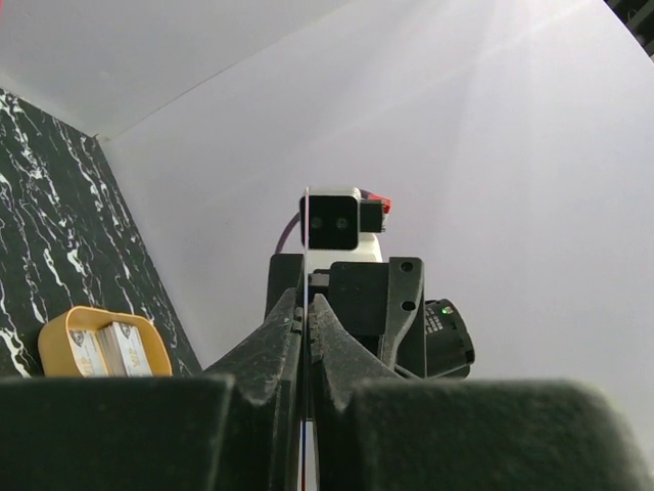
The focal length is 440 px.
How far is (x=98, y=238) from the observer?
67.9 centimetres

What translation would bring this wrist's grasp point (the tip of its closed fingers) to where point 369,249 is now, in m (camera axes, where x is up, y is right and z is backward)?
(0.017, 0.038, -0.172)

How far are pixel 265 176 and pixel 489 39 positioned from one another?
497mm

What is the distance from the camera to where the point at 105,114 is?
2.690 ft

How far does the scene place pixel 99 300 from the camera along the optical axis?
0.60m

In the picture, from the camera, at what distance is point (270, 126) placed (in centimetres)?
86.8

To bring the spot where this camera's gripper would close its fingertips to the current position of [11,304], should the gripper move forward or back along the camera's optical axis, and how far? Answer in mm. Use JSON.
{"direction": "forward", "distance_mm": 296}

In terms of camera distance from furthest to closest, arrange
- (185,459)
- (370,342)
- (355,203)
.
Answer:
(355,203) → (370,342) → (185,459)

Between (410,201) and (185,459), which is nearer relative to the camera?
(185,459)

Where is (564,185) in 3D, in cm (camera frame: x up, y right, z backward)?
(10.7, 42.5, -80.1)

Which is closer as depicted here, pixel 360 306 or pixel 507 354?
pixel 360 306

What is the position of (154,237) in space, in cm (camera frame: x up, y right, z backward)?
(1.5, -34.2, -86.4)

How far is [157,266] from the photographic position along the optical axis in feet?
2.76

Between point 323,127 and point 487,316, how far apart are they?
0.46 meters

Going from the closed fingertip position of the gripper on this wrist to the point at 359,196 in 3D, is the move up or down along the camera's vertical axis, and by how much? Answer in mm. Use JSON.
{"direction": "up", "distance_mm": 54}

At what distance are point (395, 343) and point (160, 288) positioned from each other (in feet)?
2.24

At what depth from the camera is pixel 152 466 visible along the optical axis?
2.9cm

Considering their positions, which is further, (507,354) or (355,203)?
(507,354)

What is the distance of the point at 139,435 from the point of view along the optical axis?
0.03 meters

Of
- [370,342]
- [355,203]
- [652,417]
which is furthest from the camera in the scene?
[652,417]

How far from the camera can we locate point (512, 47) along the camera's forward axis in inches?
32.79

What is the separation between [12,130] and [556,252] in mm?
887

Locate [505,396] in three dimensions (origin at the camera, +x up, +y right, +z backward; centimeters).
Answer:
(-1.1, 1.3, -3.3)

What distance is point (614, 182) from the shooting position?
0.79 metres

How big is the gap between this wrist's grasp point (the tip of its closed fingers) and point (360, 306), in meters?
0.13

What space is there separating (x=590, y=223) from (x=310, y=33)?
2.078 feet

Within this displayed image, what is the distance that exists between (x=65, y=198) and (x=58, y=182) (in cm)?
2.8
